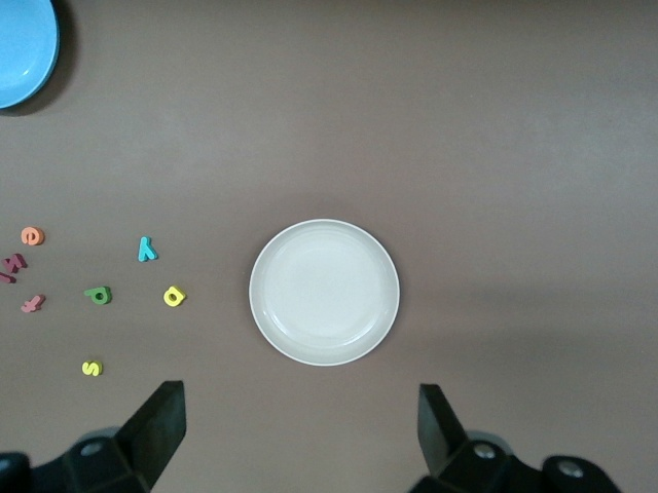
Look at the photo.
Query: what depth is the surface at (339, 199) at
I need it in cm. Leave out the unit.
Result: 53.4
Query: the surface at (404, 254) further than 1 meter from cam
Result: no
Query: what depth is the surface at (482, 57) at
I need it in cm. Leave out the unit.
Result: 50.5
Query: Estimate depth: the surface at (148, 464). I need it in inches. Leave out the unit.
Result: 4.7
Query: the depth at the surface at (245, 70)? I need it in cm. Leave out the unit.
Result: 51.9
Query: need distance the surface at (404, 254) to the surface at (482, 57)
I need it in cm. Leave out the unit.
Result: 27.2
